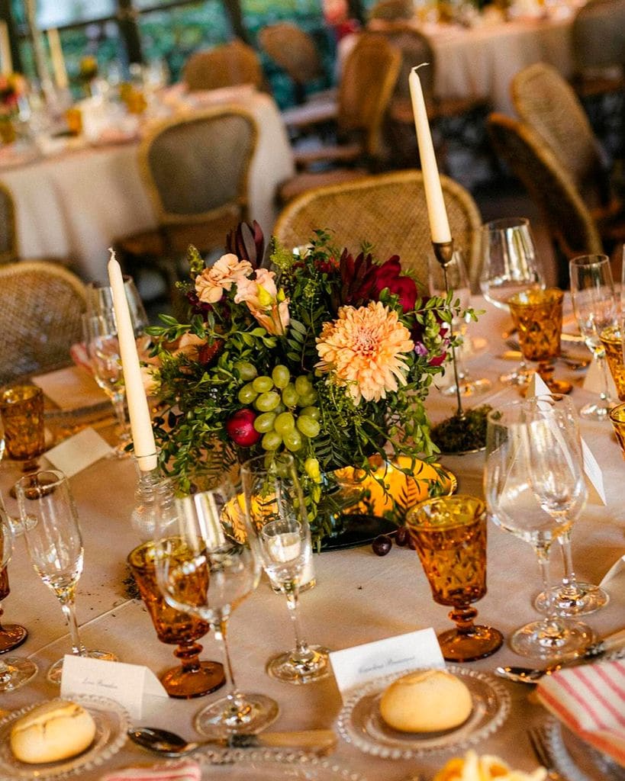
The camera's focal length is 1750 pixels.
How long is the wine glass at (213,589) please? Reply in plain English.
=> In real life, the wine glass at (213,589) is about 0.2m long.
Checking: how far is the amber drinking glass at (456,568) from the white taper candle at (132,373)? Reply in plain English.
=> The straight-line distance between the amber drinking glass at (456,568) and the white taper candle at (132,373) is 0.4m.
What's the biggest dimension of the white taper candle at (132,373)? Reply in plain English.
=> The length of the white taper candle at (132,373) is about 0.2m.
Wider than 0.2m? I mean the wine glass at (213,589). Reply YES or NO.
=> NO
